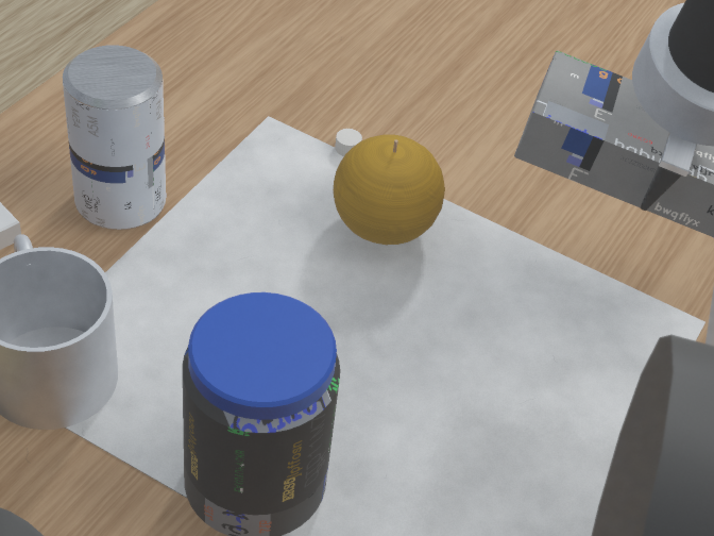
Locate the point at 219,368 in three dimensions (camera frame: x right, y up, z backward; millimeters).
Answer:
(-73, -53, -682)

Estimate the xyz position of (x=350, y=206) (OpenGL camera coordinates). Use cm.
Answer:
(-0.5, 4.3, -90.4)

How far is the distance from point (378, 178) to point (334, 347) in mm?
221

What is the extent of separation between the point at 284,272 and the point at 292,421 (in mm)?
245

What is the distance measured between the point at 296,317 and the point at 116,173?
9.36 inches

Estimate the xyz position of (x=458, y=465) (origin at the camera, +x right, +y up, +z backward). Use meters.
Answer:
(0.065, -0.126, -0.817)

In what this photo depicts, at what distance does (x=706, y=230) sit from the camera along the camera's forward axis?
800 millimetres

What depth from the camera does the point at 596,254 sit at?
0.958m

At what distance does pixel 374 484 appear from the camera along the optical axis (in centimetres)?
80.2

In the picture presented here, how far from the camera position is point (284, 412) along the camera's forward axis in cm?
67.7

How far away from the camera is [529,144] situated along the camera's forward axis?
801mm

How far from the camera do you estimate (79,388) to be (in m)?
0.790

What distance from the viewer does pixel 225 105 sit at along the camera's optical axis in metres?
1.035

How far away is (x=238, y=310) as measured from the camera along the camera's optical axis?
71.1 centimetres

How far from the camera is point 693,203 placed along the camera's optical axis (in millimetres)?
791
